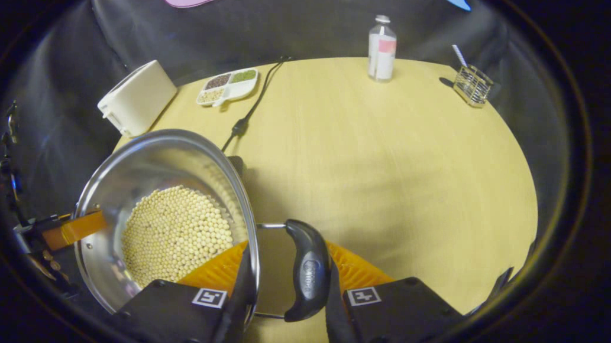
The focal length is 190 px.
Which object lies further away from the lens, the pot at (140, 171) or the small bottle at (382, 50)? The small bottle
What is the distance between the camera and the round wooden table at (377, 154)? 27.6 cm
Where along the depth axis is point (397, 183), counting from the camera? 24.7 cm
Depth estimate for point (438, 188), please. 23.3 cm
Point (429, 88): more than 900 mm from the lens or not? No
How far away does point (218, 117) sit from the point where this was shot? 34.5 cm
